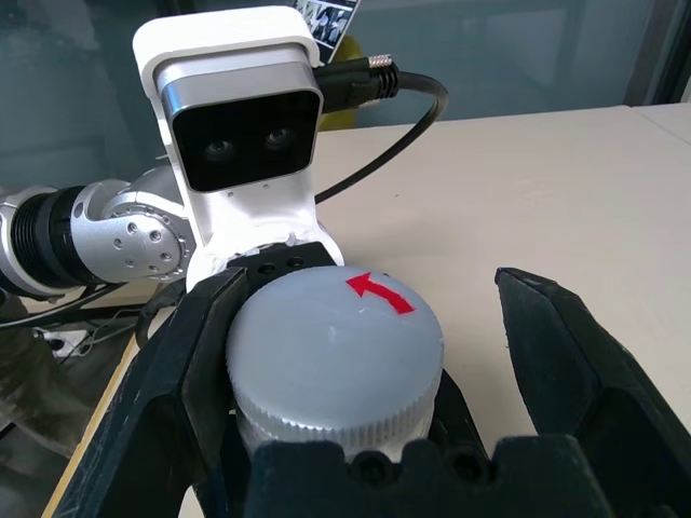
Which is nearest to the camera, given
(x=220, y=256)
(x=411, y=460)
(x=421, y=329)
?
(x=411, y=460)

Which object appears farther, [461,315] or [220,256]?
[461,315]

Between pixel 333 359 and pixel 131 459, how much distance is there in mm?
45

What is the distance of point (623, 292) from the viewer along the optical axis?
34.7cm

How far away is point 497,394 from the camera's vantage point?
0.281 metres

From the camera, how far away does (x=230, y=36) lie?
0.403 ft

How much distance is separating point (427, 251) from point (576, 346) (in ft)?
1.100

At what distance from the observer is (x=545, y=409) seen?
0.305 feet

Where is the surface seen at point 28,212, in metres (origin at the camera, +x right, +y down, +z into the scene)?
(-0.162, -0.024, 0.222)

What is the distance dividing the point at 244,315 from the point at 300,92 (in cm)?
6.5

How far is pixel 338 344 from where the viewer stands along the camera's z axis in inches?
3.95

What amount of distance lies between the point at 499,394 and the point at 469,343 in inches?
1.86

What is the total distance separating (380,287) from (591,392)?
5.5cm

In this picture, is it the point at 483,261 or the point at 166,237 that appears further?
the point at 483,261

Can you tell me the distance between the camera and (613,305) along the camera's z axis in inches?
13.22

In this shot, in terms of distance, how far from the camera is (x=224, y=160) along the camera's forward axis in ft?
0.435

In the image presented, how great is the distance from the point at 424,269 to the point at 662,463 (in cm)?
33.1

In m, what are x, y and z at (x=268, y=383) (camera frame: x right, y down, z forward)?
(-0.015, 0.028, 0.093)

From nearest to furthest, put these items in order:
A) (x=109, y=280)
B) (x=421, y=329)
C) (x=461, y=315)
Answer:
(x=421, y=329)
(x=109, y=280)
(x=461, y=315)

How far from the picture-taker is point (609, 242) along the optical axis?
40.6 cm

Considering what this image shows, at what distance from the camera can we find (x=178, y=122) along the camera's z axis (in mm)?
117

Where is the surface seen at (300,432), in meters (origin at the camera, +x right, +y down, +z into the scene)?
(-0.007, 0.036, 0.086)

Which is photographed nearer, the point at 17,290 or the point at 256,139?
the point at 256,139
